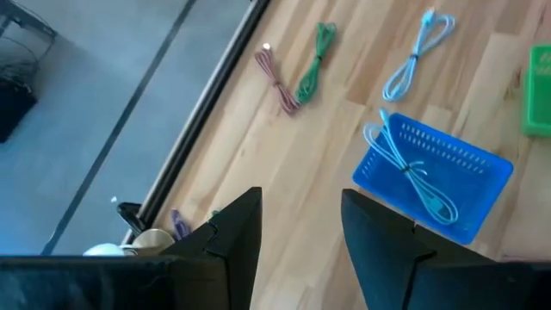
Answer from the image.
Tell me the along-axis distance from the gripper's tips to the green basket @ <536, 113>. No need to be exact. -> 27cm
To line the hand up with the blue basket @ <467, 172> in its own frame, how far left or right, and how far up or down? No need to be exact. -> right by 25cm / down by 10cm
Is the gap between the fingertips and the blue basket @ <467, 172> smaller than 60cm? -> yep
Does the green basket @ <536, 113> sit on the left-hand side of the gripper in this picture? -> nope
